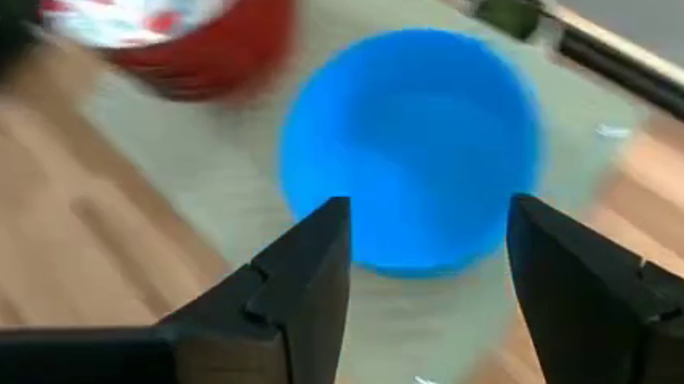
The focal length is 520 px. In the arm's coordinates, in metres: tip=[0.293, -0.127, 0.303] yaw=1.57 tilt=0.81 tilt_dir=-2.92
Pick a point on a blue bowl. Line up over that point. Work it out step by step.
Blue bowl: at (414, 125)
Where the gripper would land: (486, 306)
Error right in the image ≈ -0.028 m
Error up in the image ≈ 0.086 m
Image right, in the arm's axes = (cos(yaw), sin(yaw)) = (cos(1.57), sin(1.57)) = (0.001, 1.000)
Image up, in the arm's axes = (-sin(yaw), cos(yaw)) = (-1.000, 0.001)
Move = error right * image right + error up * image up = -0.028 * (0.001, 1.000) + 0.086 * (-1.000, 0.001) = (-0.086, -0.028) m
Target = tip + move = (0.293, -0.127) + (-0.086, -0.028) = (0.207, -0.155) m
Distance to move = sqrt((-0.086)^2 + (-0.028)^2) = 0.090 m
Lined up before moving (within 0.02 m)? 0.090 >= 0.02, so no
